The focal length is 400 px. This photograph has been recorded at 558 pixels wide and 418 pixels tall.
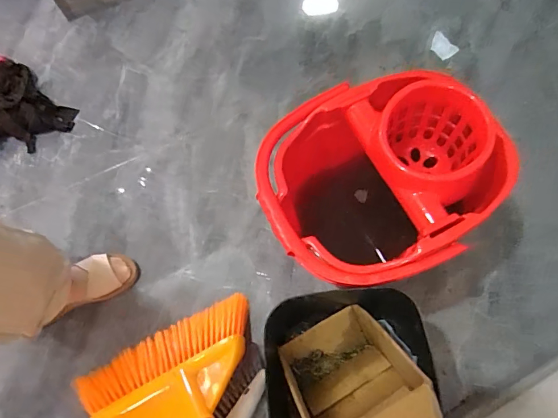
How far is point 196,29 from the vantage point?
3.624 feet

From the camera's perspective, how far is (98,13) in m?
1.18

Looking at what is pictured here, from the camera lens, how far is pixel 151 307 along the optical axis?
836 millimetres

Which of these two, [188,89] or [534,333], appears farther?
[188,89]

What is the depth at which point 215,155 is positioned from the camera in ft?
3.08

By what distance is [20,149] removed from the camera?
101.1 cm

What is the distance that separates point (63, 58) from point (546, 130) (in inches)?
47.80

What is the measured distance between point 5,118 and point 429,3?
1107 mm

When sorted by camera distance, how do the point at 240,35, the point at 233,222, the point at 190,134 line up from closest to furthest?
the point at 233,222 < the point at 190,134 < the point at 240,35

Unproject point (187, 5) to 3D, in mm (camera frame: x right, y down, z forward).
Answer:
(-251, -564, 1145)

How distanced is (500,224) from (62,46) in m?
1.18

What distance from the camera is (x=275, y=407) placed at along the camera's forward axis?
1.743 feet

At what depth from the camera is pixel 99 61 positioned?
1.09 metres

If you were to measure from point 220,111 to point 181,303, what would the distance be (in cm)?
46.4

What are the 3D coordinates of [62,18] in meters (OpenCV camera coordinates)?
(-0.591, -0.525, 1.167)

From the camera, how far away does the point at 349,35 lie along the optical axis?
1.05 m

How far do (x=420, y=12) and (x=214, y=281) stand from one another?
91.1 cm

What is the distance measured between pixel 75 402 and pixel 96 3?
1044mm

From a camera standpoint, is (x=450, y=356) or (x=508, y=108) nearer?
(x=450, y=356)

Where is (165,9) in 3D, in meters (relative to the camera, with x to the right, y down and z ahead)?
(-0.315, -0.558, 1.161)

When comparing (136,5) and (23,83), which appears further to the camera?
(136,5)

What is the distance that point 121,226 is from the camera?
91.1cm

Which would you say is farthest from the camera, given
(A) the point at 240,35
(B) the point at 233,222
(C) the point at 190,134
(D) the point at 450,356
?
(A) the point at 240,35
